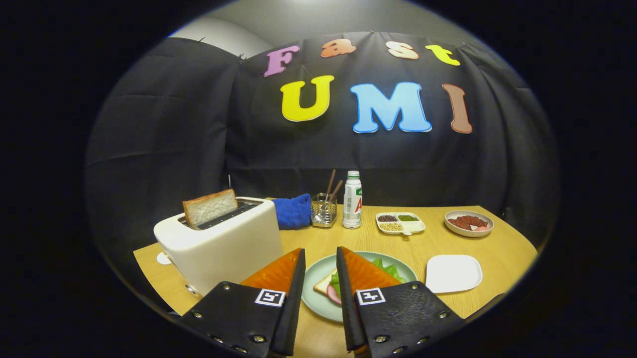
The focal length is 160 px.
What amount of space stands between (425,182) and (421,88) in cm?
51.5

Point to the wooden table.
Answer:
[497,243]

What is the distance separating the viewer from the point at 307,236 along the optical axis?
47.0 cm

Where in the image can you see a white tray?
[454,273]

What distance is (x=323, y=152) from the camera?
2.410 feet

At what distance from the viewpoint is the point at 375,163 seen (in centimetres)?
67.0

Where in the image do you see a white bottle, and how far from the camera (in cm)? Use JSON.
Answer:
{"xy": [352, 199], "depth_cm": 48.7}

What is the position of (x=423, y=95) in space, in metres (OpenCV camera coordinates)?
(0.462, -0.474, 0.528)

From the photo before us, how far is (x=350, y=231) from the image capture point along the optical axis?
0.488 m

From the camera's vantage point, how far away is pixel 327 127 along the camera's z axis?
2.327 ft

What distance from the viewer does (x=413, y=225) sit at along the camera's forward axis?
458mm

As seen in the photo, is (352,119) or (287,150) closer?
(352,119)

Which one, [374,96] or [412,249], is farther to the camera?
[374,96]

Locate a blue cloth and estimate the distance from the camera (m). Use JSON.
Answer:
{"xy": [292, 211], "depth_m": 0.528}

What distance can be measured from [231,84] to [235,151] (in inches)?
23.88

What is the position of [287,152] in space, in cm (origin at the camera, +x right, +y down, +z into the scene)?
(-17.6, -18.9, 79.0)

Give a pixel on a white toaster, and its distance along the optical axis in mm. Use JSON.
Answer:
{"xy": [224, 243], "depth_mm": 171}

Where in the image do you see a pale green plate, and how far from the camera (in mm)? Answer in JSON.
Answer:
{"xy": [318, 303], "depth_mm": 202}

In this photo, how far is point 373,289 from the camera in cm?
6.6

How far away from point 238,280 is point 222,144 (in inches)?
39.40

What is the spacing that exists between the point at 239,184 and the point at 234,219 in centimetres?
83.0

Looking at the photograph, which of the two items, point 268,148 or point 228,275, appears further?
point 268,148

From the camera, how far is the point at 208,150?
2.625ft
